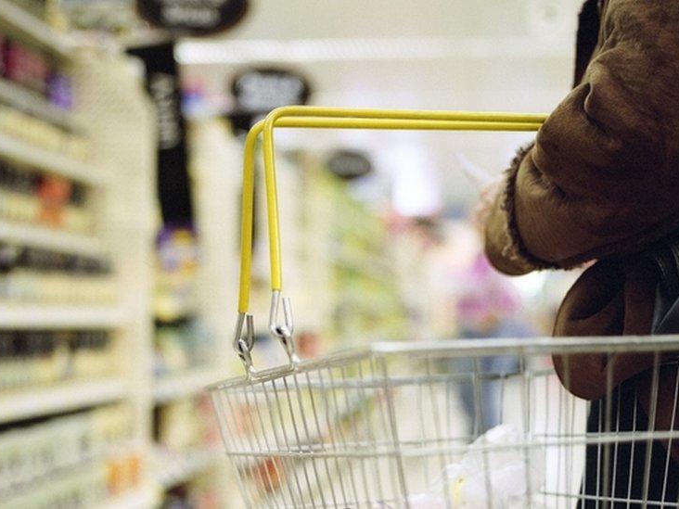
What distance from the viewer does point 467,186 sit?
40.6ft

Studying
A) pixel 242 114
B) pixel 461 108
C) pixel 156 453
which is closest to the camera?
pixel 156 453

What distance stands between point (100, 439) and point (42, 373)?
0.44 metres

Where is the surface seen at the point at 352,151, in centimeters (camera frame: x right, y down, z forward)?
(11, -92, 780)

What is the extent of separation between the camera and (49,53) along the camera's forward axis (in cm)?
348

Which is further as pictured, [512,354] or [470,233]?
[470,233]

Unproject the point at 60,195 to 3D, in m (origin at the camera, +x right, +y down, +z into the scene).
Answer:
(-1.06, -0.23, 3.33)

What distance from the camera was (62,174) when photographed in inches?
133

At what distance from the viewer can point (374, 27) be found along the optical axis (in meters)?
5.21

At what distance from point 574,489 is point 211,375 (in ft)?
10.7

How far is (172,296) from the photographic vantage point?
421 cm

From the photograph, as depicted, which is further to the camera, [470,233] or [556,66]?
[470,233]

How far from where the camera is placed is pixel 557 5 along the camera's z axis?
15.1 feet

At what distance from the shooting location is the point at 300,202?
6378 mm

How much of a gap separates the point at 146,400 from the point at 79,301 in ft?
1.91

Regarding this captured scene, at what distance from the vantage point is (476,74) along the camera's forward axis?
6411 mm

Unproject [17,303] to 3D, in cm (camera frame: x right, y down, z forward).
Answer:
(-106, 16, 286)

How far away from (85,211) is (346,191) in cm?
462

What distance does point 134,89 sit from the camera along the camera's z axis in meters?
3.81

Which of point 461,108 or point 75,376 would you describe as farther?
point 461,108

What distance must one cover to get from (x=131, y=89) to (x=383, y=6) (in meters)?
1.70

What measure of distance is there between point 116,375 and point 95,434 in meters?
0.38

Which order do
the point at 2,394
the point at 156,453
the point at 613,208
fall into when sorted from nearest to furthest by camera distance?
the point at 613,208
the point at 2,394
the point at 156,453
